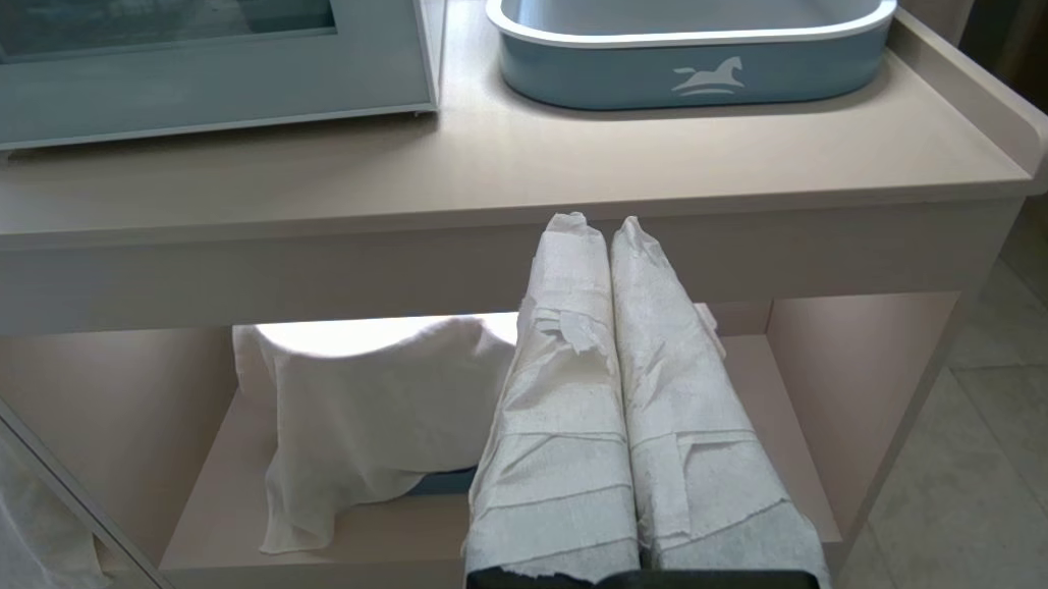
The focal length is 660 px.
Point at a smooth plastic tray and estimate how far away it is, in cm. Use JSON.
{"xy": [711, 15], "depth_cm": 68.4}
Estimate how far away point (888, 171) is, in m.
0.45
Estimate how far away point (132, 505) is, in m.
0.75
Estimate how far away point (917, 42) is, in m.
0.55
